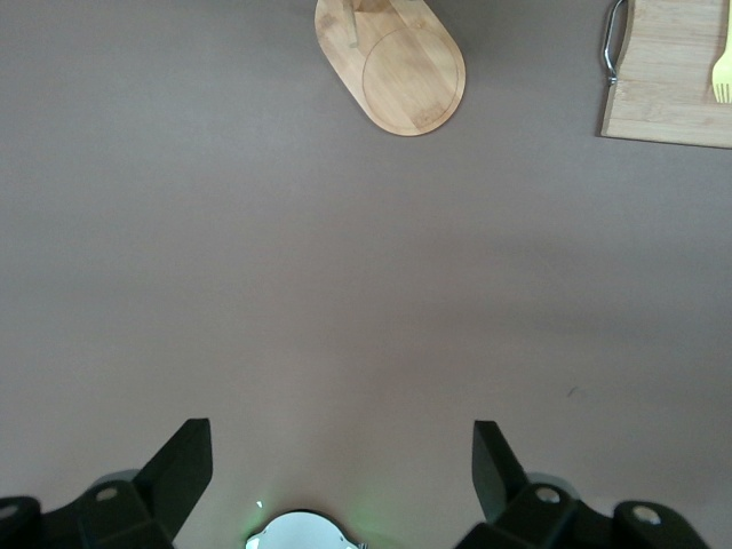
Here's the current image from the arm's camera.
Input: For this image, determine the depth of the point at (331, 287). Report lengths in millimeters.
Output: Estimated at 628 mm.
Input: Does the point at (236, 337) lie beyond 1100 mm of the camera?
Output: No.
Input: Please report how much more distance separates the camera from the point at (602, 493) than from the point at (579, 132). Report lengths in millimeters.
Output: 120 mm.
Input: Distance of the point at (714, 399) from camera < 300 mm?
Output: No.
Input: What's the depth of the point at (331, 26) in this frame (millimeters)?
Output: 541 mm.
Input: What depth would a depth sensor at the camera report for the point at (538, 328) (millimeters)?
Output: Looks like 630 mm.
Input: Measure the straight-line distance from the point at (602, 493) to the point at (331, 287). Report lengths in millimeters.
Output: It comes to 533 mm.
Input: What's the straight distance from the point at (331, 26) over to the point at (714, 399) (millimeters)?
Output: Estimated: 744 mm.
